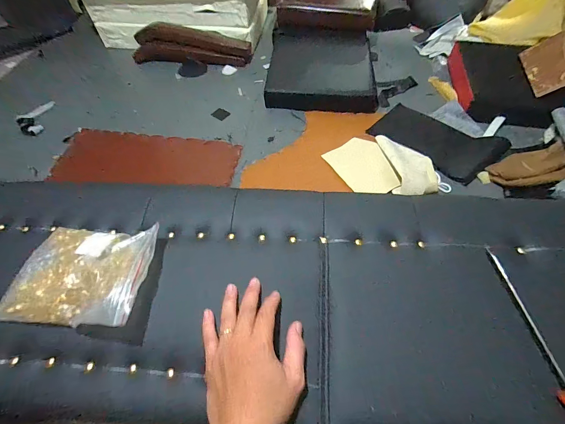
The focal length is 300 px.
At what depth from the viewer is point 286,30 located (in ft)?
5.19

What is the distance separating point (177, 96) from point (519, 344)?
1498 mm

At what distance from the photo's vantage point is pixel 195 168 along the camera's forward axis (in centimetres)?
108.2

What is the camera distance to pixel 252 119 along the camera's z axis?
126.0 cm

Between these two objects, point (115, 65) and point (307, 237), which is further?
point (115, 65)

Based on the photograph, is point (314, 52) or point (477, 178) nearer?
point (477, 178)

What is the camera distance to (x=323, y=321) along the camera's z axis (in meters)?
0.39

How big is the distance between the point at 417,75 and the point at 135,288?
1449 mm

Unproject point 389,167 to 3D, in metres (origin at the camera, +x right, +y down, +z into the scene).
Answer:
(0.364, -0.149, 1.013)

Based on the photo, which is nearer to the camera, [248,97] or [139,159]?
[139,159]

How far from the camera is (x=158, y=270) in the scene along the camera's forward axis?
0.42 metres

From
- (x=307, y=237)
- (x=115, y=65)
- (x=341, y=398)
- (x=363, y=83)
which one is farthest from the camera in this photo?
(x=115, y=65)

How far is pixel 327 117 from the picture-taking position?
123.0cm

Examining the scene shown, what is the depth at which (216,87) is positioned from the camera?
4.674 feet

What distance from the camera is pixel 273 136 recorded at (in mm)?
1181

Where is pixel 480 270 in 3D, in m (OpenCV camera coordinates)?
(0.284, 0.084, 0.429)

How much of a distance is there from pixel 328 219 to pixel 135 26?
1.72 metres

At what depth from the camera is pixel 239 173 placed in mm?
1088

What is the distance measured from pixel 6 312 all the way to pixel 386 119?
47.80 inches

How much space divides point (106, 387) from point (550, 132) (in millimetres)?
1490

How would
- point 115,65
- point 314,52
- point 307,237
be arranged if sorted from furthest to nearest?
point 115,65 > point 314,52 > point 307,237

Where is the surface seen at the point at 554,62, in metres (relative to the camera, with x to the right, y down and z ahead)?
(1.011, -0.556, 1.109)

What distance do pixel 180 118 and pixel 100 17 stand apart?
2.911ft
